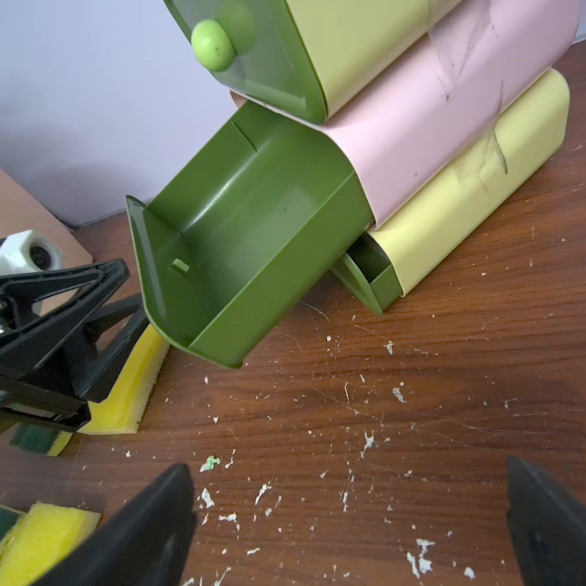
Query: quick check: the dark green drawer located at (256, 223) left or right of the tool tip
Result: Left
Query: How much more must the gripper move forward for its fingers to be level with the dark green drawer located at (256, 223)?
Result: 22.7 centimetres
